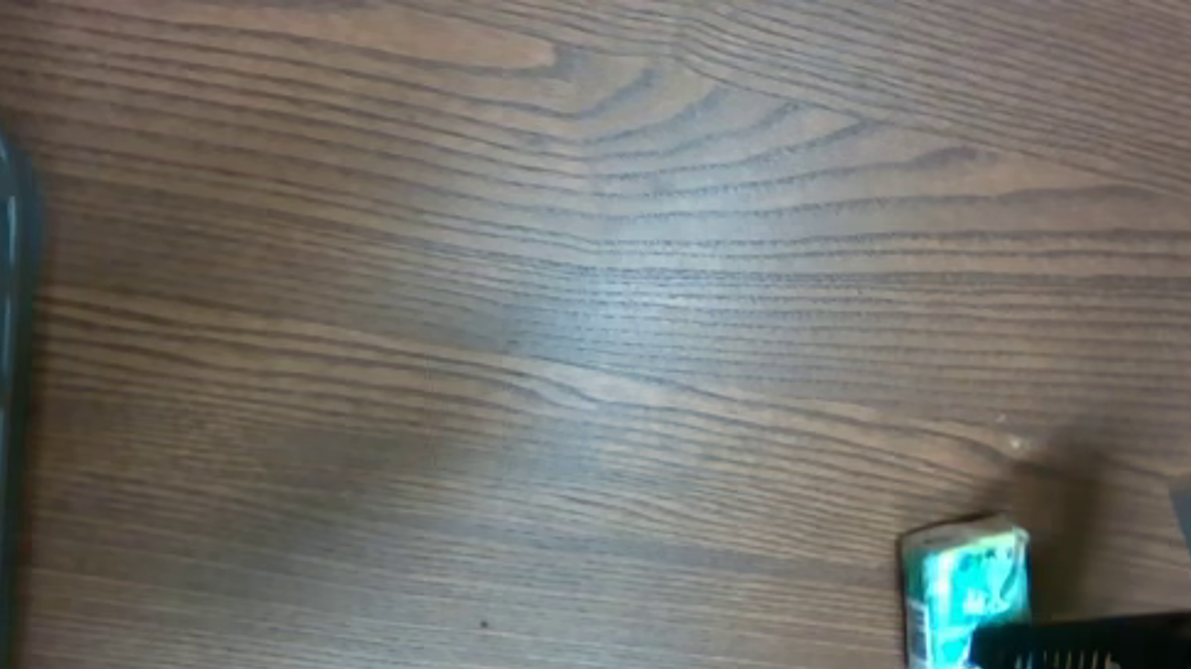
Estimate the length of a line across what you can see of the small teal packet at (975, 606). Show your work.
Physical span: about 5.5 cm
Edge pixels: (904, 611), (1029, 604)
Apparent span = sqrt((1029 - 904)^2 + (611 - 604)^2) = 125 px
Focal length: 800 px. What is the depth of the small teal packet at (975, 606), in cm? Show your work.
Depth = focal length * physical span / apparent span = 800 * 5.5 / 125 = 35.2 cm
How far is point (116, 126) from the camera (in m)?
0.289
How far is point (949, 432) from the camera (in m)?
0.364
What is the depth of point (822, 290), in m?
0.342
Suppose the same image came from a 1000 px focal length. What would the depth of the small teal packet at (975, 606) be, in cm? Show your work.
Depth = focal length * physical span / apparent span = 1000 * 5.5 / 125 = 44.0 cm
